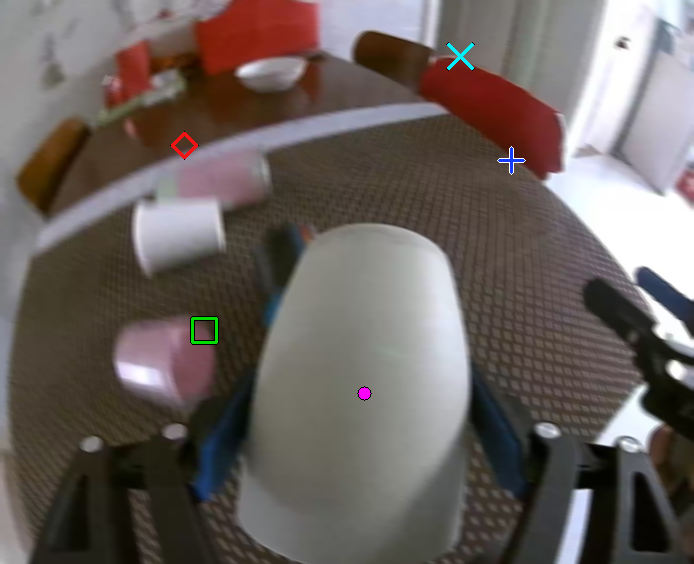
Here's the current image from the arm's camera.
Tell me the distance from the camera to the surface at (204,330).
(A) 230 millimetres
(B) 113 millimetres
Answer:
(A) 230 millimetres
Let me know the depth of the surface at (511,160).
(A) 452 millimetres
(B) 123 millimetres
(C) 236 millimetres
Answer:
(A) 452 millimetres
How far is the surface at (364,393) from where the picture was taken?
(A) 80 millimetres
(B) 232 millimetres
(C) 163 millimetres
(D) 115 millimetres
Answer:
(A) 80 millimetres
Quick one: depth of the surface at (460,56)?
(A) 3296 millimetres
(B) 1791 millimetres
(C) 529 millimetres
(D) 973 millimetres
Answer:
(B) 1791 millimetres
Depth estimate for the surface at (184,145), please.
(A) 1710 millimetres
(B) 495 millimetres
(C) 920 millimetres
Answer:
(B) 495 millimetres
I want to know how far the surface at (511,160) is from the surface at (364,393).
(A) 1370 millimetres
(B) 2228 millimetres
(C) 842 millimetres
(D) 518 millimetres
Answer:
(D) 518 millimetres
